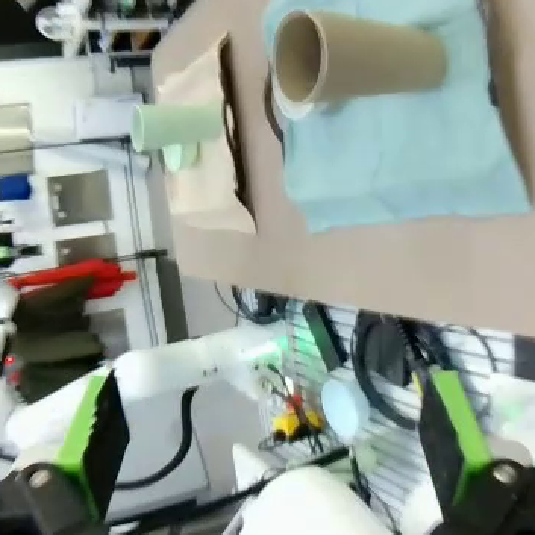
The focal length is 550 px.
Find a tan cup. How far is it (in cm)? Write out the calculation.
Pixel: (358, 56)
Opposite edges: (359, 18), (359, 96)
Span in pixels = 96 - 18 = 78 px
Actual span ~ 7.0 cm
Depth = focal length * actual span / span in pixels = 550 * 7.0 / 78 = 49.4 cm
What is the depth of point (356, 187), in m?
0.663
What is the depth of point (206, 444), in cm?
436.6
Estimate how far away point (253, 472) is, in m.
1.379
